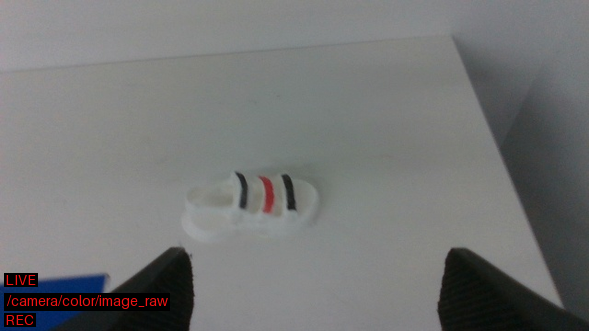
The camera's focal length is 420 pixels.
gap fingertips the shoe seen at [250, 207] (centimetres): 28.6
